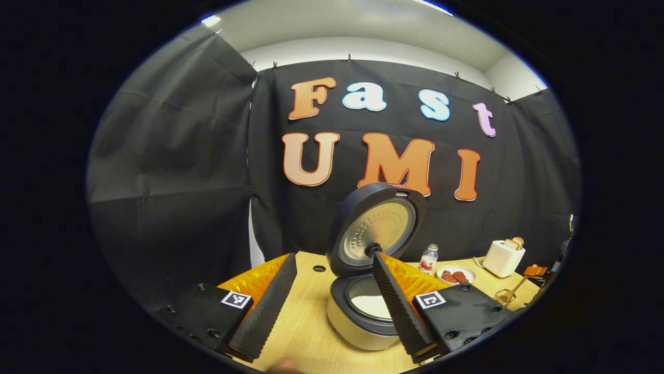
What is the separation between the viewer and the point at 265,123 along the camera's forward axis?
899 mm

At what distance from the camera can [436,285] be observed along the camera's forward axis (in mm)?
73

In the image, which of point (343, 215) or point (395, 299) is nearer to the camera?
point (395, 299)

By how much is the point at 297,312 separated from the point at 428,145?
0.95 metres

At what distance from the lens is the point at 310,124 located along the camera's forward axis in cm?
82.2

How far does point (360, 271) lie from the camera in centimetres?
36.0

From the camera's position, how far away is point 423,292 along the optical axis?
7.0cm

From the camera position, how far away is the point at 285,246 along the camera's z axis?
3.324 ft

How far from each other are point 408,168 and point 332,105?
0.55 meters

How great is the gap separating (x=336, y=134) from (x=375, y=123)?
206mm

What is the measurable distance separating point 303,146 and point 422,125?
2.102 feet

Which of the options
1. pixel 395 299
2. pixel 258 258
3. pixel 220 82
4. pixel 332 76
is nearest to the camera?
pixel 395 299

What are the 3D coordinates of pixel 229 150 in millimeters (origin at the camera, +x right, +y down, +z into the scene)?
(-550, -238, 757)

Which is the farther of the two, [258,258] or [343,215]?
[258,258]

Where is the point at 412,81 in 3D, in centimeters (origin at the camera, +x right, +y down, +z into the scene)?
(48.3, -72.7, 69.1)

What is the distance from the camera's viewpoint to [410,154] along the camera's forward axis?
0.72 metres

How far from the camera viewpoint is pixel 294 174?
2.856 feet

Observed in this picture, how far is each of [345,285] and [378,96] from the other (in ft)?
3.12

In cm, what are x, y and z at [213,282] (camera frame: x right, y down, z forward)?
(-61.5, 55.8, 57.5)

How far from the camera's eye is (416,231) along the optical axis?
359mm

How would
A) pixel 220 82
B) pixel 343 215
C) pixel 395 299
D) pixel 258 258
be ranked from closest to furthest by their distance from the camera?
pixel 395 299
pixel 343 215
pixel 220 82
pixel 258 258

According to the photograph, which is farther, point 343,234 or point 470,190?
point 470,190

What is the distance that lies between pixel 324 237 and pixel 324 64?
48.26 inches
